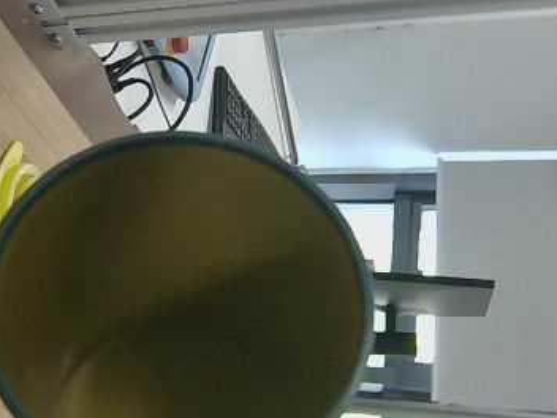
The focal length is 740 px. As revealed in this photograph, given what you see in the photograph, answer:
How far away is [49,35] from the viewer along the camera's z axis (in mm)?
547

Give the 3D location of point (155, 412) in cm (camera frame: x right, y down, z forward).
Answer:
(-3.3, 5.5, 19.9)

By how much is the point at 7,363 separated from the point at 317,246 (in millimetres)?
73

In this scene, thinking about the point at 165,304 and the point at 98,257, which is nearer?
the point at 98,257

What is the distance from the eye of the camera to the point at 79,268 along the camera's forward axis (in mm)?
179

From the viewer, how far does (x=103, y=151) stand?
0.16 metres

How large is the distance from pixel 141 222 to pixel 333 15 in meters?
0.35

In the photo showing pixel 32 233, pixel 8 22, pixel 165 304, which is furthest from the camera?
pixel 8 22

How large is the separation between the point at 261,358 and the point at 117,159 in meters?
0.07

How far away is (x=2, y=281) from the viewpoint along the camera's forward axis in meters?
0.15

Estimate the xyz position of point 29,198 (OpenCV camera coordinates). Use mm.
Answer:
(-53, -2, 153)

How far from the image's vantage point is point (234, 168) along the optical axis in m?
0.17

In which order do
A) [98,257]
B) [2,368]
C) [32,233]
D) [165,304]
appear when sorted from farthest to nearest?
[165,304], [98,257], [32,233], [2,368]

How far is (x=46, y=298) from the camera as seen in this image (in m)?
0.17

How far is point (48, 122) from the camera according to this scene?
53.2cm

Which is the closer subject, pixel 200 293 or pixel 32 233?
pixel 32 233

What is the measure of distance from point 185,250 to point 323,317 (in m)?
0.04

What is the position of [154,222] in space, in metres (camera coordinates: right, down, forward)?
(-0.031, 0.003, 0.183)

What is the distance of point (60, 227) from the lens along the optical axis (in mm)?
167

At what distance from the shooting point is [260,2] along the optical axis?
497mm

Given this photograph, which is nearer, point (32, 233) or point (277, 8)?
point (32, 233)

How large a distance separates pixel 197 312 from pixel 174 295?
10mm
